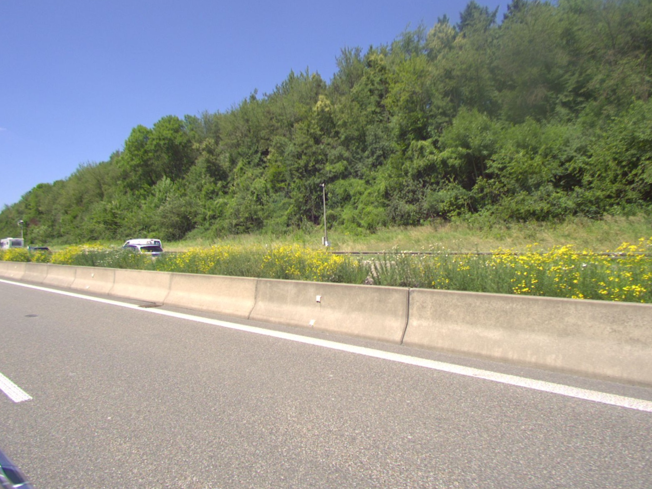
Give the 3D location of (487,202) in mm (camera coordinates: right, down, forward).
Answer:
(11388, -2878, 29599)

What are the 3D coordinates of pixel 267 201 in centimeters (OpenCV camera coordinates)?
(-768, -551, 5437)

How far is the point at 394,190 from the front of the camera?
38965 millimetres

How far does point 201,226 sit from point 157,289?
50.5 meters

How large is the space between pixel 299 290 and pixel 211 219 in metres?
54.2

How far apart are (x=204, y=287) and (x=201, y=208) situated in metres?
54.2

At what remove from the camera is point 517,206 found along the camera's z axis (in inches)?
1114

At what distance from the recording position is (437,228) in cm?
3326

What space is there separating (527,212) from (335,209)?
806 inches

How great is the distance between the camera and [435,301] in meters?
5.94

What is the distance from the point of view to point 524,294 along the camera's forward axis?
223 inches

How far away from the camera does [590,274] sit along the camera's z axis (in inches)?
221

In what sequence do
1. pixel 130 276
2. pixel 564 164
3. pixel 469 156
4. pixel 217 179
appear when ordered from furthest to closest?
pixel 217 179
pixel 469 156
pixel 564 164
pixel 130 276

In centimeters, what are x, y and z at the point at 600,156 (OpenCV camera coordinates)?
(1799, -562, 2760)

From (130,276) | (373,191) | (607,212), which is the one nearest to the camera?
(130,276)

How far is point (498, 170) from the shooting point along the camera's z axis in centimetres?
3207

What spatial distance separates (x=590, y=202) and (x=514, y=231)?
16.8 ft

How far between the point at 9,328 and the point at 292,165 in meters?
49.0

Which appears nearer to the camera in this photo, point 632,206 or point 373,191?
point 632,206

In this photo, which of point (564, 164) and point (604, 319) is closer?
point (604, 319)

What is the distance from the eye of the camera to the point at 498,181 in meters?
32.1

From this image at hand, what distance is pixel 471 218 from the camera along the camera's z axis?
3244 cm
